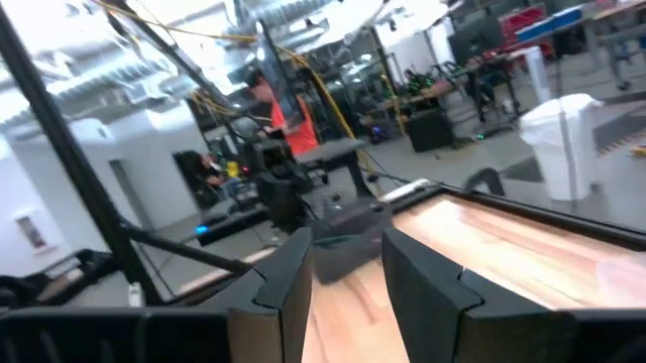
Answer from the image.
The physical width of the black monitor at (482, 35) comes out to 45.3 cm.
